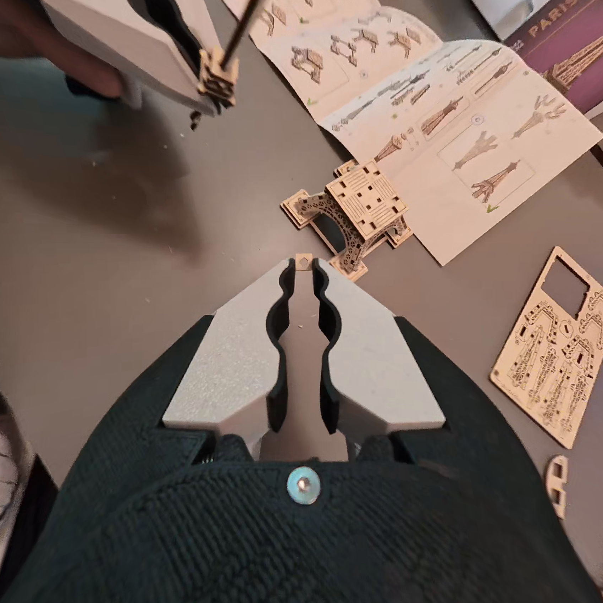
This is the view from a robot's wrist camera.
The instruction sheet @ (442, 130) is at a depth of 9.4 inches.
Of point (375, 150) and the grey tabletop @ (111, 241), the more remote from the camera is point (375, 150).
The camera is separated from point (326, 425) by 7.7 inches.
